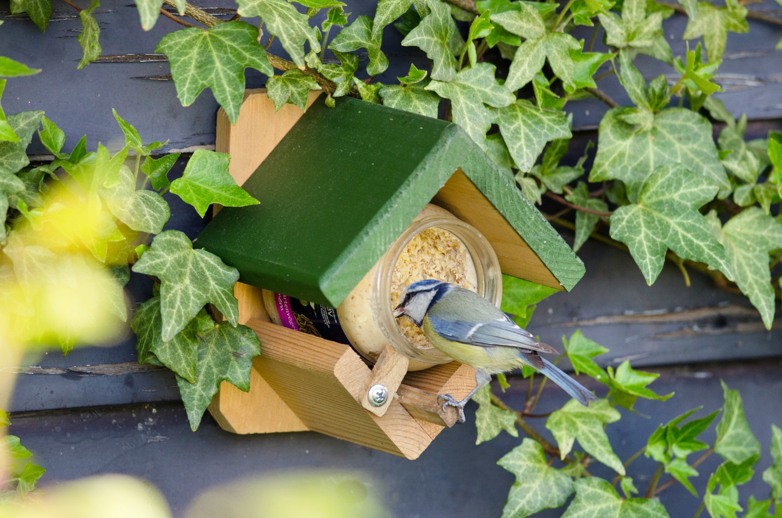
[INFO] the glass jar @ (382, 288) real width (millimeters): 64
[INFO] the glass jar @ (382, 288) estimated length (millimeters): 123
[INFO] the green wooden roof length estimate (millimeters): 158
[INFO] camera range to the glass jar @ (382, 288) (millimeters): 539
